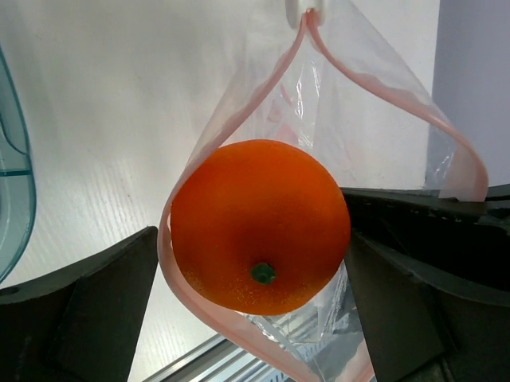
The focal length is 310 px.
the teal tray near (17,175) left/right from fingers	0.13 m to the left.
